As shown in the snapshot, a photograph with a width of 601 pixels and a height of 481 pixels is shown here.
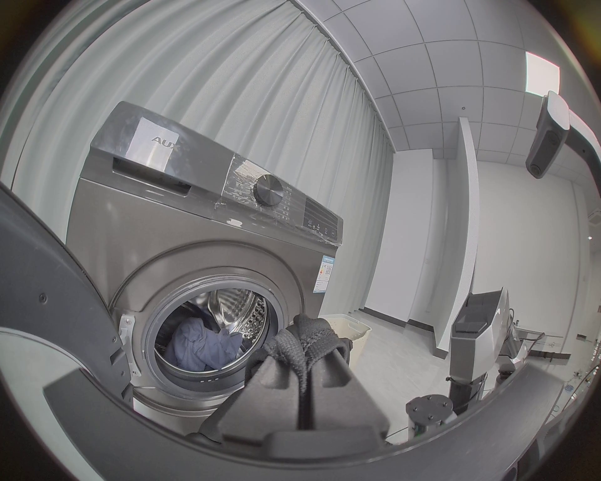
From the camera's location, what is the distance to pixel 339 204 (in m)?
1.44

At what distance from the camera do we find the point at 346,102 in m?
1.37

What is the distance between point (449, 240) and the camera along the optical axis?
6.434 ft

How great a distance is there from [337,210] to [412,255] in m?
1.59

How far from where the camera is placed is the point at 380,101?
5.686ft

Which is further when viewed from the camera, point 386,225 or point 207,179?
point 386,225

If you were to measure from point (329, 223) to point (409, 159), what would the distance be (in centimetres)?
312.7

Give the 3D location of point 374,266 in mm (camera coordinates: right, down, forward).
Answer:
(1140, 413, 2361)

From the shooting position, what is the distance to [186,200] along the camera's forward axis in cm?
20.3

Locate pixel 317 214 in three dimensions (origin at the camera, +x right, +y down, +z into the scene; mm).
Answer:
(42, -66, 406)

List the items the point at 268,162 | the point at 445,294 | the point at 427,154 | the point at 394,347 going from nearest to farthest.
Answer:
the point at 268,162, the point at 394,347, the point at 445,294, the point at 427,154

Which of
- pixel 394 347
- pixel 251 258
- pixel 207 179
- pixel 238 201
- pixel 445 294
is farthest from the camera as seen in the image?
pixel 445 294

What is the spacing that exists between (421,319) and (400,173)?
2481 mm

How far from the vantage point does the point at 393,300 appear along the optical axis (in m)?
2.13

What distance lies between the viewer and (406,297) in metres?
2.03

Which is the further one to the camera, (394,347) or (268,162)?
(394,347)

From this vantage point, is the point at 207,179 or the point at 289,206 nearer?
the point at 207,179

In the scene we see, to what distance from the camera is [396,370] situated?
0.91m

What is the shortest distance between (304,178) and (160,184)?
1.01 metres

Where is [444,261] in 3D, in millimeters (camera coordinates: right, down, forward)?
(2202, 331, 1947)

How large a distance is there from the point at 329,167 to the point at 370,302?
209.1cm

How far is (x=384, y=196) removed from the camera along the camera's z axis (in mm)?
2343

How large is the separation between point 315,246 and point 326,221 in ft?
0.25
